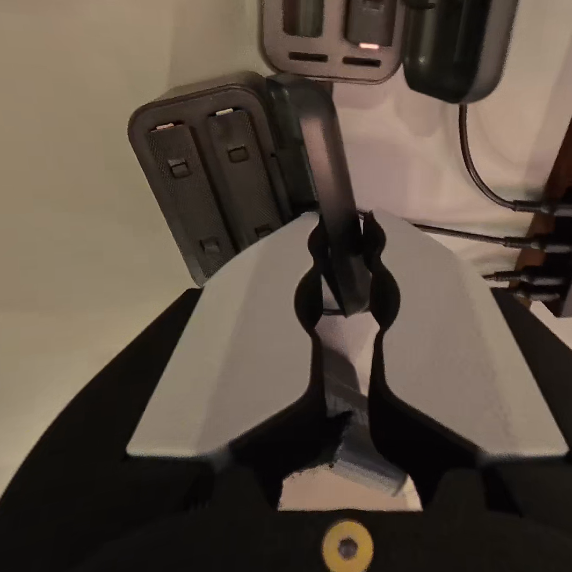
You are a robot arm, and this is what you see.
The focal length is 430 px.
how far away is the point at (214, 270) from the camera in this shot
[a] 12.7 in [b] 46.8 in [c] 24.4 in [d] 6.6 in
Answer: [d]
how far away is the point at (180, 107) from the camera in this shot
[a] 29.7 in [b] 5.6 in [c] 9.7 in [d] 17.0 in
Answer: [b]
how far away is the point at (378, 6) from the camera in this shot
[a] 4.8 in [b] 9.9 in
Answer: [a]
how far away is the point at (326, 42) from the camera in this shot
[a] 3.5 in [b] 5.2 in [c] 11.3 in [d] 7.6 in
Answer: [b]
